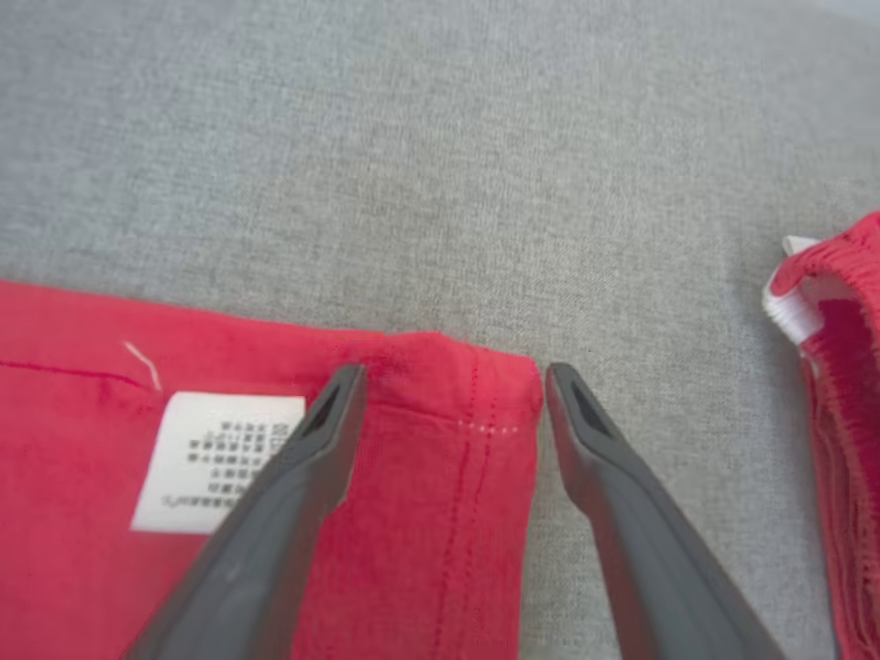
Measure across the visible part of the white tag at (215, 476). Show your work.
Actual size ≈ 2.9 cm
Endpoints: (199, 532), (239, 395)
Size in pixels = √((239 − 199)² + (532 − 395)²) = 143 px
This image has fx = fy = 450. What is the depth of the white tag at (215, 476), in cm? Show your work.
Distance = focal length × actual size / size in pixels = 450 × 2.9 / 143 = 9.1 cm
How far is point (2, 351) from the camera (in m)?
0.095
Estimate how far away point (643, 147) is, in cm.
14.7
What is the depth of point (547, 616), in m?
0.107
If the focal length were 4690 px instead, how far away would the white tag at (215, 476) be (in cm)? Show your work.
Distance = focal length × actual size / size in pixels = 4690 × 2.9 / 143 = 95.1 cm
